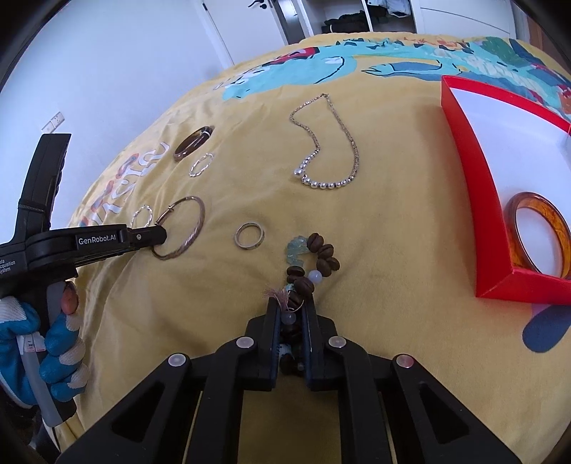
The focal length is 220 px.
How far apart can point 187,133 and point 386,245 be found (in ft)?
1.249

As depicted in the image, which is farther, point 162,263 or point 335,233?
point 162,263

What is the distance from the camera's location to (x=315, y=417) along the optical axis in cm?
7.6

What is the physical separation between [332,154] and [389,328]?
5.45 inches

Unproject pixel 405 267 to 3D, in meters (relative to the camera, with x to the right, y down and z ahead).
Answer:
(0.059, 0.012, 0.102)

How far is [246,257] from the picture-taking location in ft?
0.458

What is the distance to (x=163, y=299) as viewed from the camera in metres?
0.141

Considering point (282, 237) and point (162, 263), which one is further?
point (162, 263)

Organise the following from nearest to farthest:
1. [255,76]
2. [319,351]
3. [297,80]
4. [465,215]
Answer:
1. [319,351]
2. [465,215]
3. [297,80]
4. [255,76]

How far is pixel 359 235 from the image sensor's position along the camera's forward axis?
12.1cm

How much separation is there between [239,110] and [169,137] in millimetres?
165

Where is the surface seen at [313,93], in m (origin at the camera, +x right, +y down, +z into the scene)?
(0.031, -0.210, 0.256)

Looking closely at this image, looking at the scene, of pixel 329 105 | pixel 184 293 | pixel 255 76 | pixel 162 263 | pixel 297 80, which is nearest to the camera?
pixel 184 293

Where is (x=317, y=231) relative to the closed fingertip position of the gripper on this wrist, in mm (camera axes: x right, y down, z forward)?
(15, -44, 4)

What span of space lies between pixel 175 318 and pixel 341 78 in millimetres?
377

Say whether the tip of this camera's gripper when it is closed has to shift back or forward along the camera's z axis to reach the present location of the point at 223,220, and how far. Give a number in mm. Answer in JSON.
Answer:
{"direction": "forward", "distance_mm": 38}

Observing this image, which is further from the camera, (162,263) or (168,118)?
(168,118)

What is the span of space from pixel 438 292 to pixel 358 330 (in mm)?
45

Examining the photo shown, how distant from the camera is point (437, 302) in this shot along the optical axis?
0.086m

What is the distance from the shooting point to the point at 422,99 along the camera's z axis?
0.579 ft

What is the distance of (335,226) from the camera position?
13.0 centimetres

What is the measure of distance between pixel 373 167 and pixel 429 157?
48 millimetres

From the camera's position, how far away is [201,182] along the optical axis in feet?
0.704

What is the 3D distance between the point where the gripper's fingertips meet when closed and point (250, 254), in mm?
41

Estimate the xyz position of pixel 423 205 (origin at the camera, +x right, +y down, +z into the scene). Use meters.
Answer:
(0.082, -0.023, 0.117)

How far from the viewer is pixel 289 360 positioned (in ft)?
0.307

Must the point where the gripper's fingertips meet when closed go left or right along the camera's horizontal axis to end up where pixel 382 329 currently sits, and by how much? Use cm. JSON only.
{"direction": "right", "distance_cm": 4.1}
